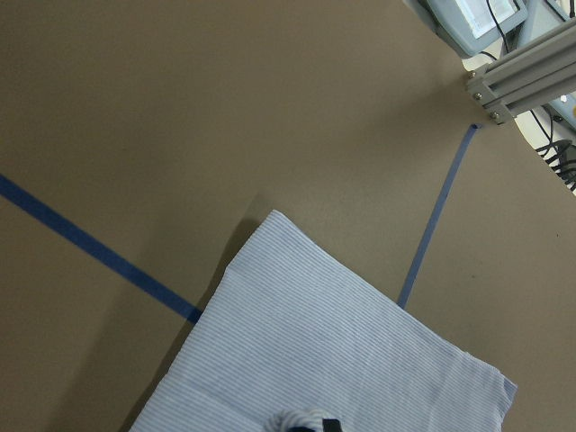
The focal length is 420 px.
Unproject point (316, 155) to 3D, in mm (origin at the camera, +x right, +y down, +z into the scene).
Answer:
(24, -56, 367)

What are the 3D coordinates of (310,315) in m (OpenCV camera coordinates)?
(0.018, 0.077, 0.333)

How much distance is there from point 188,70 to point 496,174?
36.5 cm

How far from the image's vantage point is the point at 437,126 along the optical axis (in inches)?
17.89

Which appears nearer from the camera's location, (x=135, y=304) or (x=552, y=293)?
(x=135, y=304)

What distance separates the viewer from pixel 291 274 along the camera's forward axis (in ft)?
1.087

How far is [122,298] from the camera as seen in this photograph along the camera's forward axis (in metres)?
0.271

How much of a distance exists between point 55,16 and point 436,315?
39.3 centimetres

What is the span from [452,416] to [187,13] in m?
0.413

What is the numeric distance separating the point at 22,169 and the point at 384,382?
312mm

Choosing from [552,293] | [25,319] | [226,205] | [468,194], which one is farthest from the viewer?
[552,293]

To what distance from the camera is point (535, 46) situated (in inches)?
16.60

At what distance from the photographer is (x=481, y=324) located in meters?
0.422

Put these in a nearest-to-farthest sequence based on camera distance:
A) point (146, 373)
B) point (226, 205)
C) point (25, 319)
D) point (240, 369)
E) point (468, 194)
point (25, 319)
point (146, 373)
point (240, 369)
point (226, 205)
point (468, 194)

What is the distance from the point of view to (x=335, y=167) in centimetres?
37.4

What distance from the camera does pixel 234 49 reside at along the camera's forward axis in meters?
0.350

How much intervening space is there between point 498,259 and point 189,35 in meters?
0.385

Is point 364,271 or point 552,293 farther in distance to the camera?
point 552,293

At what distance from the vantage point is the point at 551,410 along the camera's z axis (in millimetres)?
451

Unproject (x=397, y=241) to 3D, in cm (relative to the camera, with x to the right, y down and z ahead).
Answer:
(10.2, 2.2, 39.1)

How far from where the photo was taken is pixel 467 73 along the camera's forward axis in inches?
19.39

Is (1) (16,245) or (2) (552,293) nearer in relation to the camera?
(1) (16,245)
